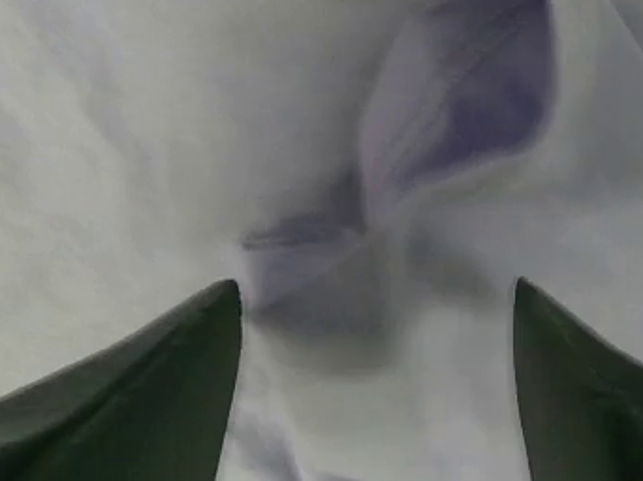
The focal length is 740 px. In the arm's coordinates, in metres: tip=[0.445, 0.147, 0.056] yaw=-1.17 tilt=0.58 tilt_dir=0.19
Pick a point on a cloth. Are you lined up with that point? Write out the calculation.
Cloth: at (378, 44)
Going straight down, the gripper lands at: (360, 238)
Offset right in the picture ≈ 0.005 m
Offset up in the picture ≈ 0.047 m
Picture right, in the arm's axes = (cos(yaw), sin(yaw)) = (cos(-1.17), sin(-1.17)) = (0.390, -0.921)
Picture up, in the arm's axes = (-sin(yaw), cos(yaw)) = (0.921, 0.390)
Move = offset right × picture right + offset up × picture up = 0.005 × (0.390, -0.921) + 0.047 × (0.921, 0.390) = (0.045, 0.014) m
Goal = tip + move = (0.445, 0.147) + (0.045, 0.014) = (0.490, 0.161) m
Distance to move = √(0.045² + 0.014²) = 0.047 m
Lined up (within 0.02 m)? 0.047 ≥ 0.02, so no
